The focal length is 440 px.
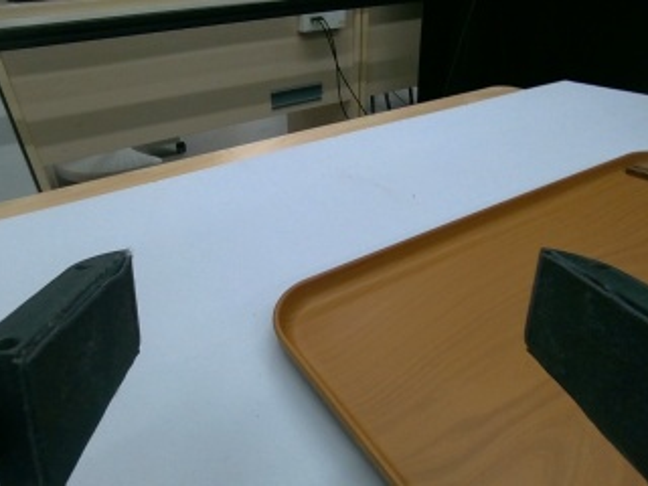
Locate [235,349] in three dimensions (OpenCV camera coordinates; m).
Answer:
(-0.044, 0.053, 0.216)

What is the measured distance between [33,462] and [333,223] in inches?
10.69

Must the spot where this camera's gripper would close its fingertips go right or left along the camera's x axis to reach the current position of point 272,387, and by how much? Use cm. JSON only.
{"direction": "left", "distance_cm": 2.3}

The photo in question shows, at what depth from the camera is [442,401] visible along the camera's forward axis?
18.9cm

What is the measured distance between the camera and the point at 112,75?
3.907ft

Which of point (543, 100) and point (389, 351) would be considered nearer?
point (389, 351)

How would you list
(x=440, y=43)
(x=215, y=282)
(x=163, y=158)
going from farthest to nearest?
(x=163, y=158)
(x=440, y=43)
(x=215, y=282)

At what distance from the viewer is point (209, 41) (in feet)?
4.22

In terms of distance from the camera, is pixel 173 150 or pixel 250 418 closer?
pixel 250 418

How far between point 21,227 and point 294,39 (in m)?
1.29

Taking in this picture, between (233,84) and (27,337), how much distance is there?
1.46 m

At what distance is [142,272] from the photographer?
27.2cm

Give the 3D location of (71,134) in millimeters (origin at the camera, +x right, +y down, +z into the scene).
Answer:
(-732, -315, 1209)

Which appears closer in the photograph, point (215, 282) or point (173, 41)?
point (215, 282)

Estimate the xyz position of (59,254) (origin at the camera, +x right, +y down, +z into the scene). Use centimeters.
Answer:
(-18.5, 0.8, 29.0)

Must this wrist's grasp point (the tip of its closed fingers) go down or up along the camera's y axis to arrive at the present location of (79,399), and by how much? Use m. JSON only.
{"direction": "down", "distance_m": 0.018}

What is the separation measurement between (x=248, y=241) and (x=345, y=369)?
131mm

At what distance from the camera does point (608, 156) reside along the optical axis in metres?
0.41

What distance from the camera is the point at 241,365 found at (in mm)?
208

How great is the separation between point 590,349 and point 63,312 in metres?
0.09

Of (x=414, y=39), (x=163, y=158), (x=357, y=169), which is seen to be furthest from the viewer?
(x=163, y=158)

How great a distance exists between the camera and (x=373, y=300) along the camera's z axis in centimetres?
24.4

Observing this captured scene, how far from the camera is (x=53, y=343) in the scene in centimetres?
6.1

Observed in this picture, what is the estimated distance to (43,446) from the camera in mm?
59

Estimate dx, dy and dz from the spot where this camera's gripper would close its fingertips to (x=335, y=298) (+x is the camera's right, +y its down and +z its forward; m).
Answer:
(0.006, 0.023, 0.131)

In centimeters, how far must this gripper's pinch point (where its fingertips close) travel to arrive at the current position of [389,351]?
11.3

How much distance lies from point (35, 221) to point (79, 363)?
0.33m
